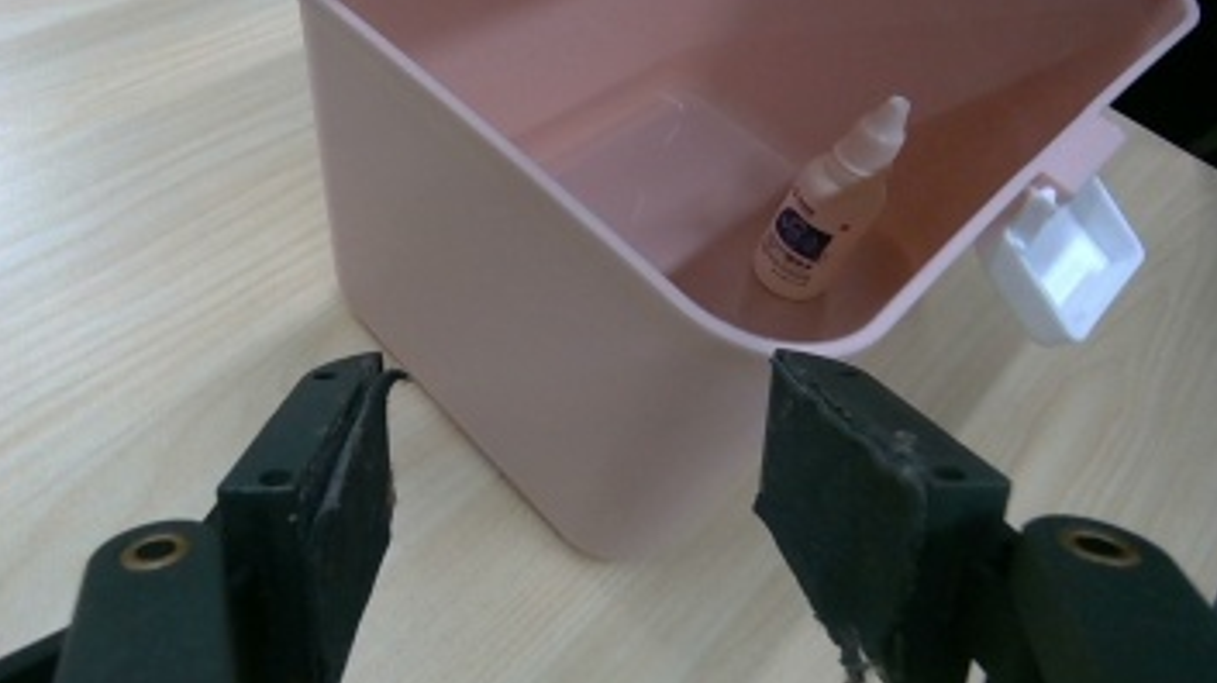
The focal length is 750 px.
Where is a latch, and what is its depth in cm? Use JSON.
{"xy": [1070, 250], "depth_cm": 17.0}
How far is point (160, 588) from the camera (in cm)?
6.2
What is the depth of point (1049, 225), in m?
0.163
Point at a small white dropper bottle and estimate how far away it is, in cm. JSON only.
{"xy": [829, 201], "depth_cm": 25.5}
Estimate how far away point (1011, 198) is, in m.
0.146
